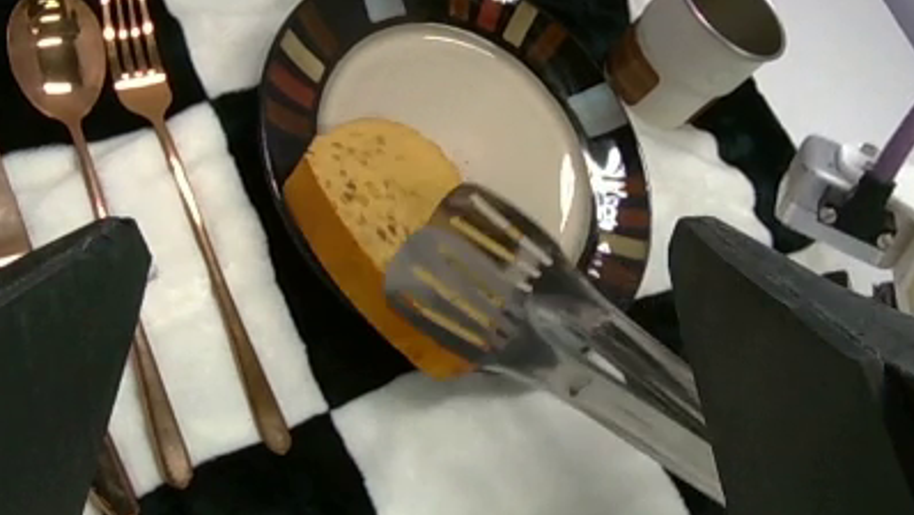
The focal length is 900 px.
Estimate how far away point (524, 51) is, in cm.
50.7
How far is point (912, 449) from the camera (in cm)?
7.3
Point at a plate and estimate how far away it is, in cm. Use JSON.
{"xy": [423, 44], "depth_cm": 48.0}
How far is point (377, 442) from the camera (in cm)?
37.2
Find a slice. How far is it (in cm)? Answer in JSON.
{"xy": [373, 180], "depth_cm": 38.8}
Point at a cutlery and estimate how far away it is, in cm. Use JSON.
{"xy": [143, 88], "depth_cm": 39.6}
